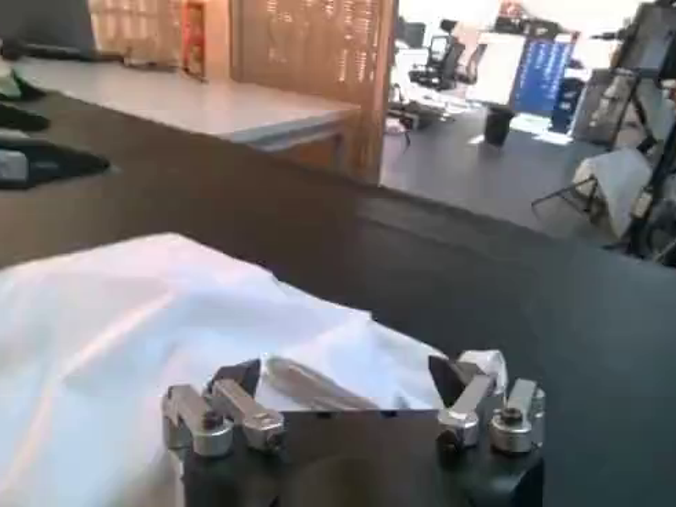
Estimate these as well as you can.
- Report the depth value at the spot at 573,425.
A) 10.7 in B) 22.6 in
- A)
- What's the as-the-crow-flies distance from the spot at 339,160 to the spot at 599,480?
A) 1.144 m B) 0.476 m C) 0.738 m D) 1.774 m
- A)
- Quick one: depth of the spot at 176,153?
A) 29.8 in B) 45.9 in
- A)
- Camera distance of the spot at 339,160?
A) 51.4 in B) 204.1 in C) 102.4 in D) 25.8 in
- A)
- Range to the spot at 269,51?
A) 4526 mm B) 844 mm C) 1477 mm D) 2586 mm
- C)
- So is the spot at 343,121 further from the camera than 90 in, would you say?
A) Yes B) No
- B)
